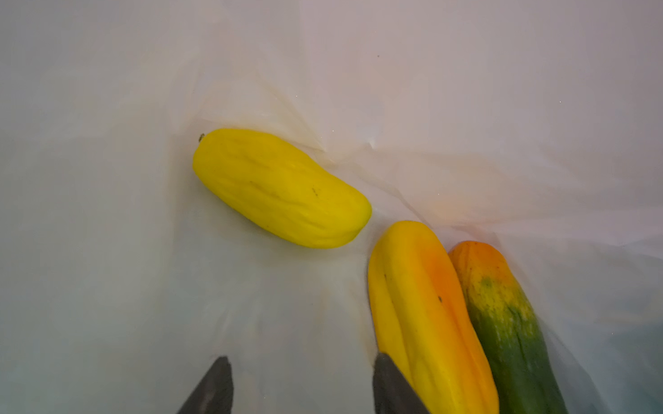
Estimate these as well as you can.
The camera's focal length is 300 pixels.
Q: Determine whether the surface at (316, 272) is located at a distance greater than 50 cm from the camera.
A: no
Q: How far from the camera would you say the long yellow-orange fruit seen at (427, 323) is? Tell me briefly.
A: The camera is separated from the long yellow-orange fruit seen at (427, 323) by 17.3 cm.
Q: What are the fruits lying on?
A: A pale, wrinkled sheet
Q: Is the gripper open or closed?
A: Open
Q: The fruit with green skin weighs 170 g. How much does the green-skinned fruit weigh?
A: 170 g
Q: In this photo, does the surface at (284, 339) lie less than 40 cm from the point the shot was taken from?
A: yes
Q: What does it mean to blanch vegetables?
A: Boil briefly, then cool quickly
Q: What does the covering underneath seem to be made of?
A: It seems to be made of thin plastic or paper.
